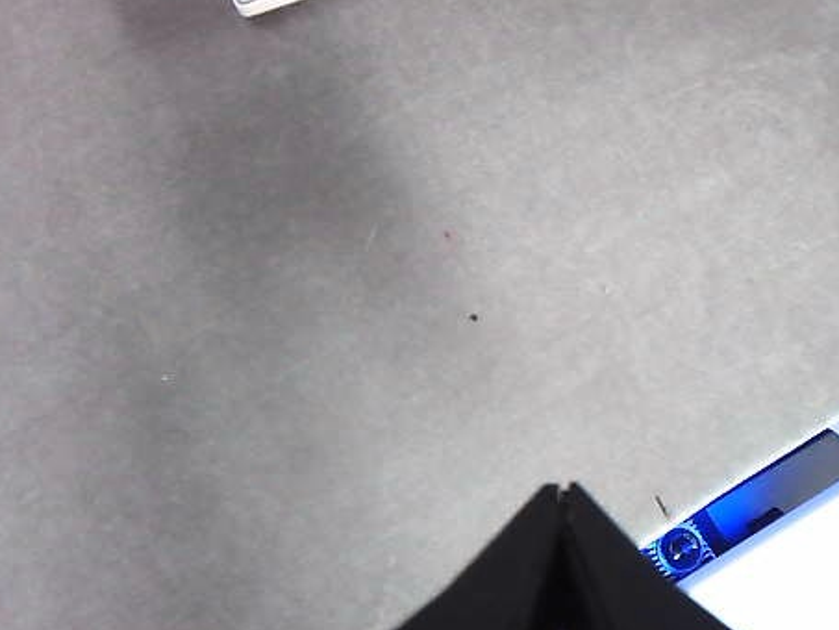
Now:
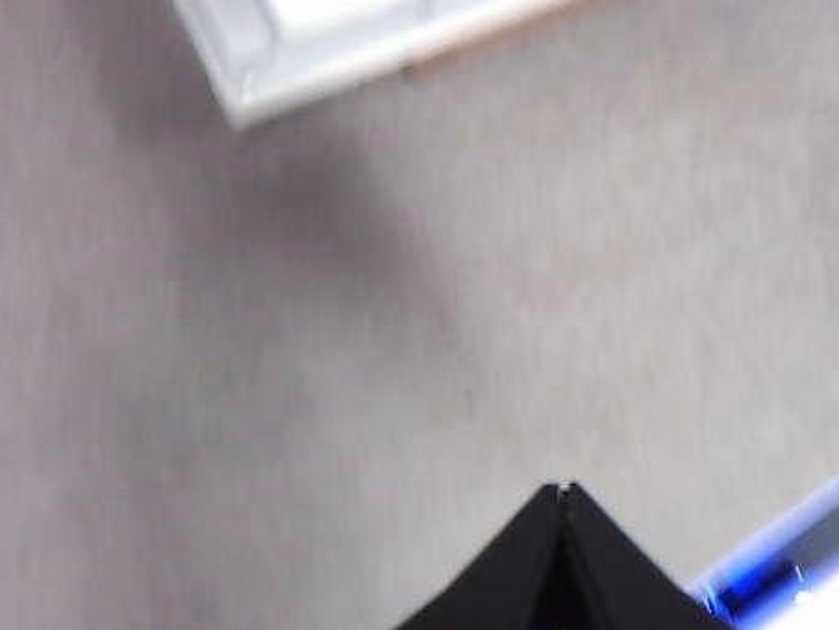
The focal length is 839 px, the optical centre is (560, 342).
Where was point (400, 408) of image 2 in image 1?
[404, 322]
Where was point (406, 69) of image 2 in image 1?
out of view
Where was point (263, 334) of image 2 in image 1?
[267, 241]
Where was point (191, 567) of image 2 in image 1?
[189, 470]
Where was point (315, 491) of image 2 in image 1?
[316, 401]
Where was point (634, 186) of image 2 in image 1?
[648, 110]
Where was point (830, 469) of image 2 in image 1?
[833, 403]
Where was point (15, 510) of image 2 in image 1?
[12, 405]
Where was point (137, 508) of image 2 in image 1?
[136, 409]
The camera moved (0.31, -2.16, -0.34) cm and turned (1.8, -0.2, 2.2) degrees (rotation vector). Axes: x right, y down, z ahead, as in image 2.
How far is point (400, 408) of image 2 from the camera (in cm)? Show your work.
Match in image 1: (404, 322)
Lens distortion: small
Without the rotation = (404, 322) rotated by (-1.8, 0.2, -2.2) degrees = (407, 354)
Disparity in y = 354 - 408 = -54 px
Pixels from centre = 354 - 342 = 12 px
Depth = (focal length * move down - pixels from centre * move ahead) / disparity = (839 * (-2.16) - 12 * (-0.34)) / (-54) = (-1812.24 - (-4.08)) / (-54) = -1808.16 / (-54) = 33.5 cm
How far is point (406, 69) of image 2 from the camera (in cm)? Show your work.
Match in image 1: out of view, so can't triangulate
Estimated depth ≈ 37.3 cm
